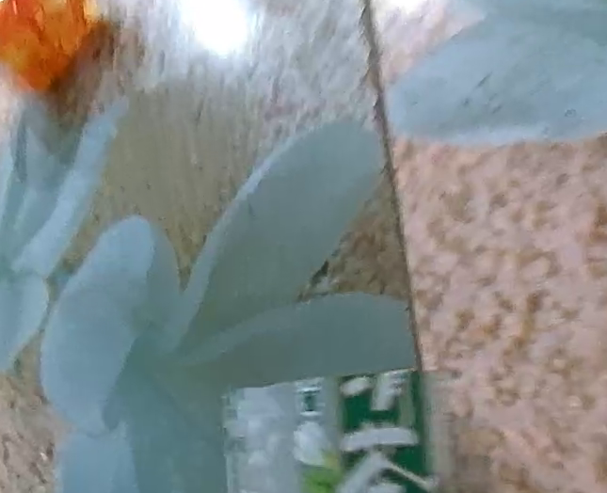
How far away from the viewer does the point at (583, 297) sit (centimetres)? 15.7 centimetres.
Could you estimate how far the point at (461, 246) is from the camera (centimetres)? 17.6 centimetres.
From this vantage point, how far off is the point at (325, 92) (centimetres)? 21.1 centimetres.
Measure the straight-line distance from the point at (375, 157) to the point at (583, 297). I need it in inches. 3.3 inches.
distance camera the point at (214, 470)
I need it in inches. 7.7 inches.
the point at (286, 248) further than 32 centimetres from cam No.
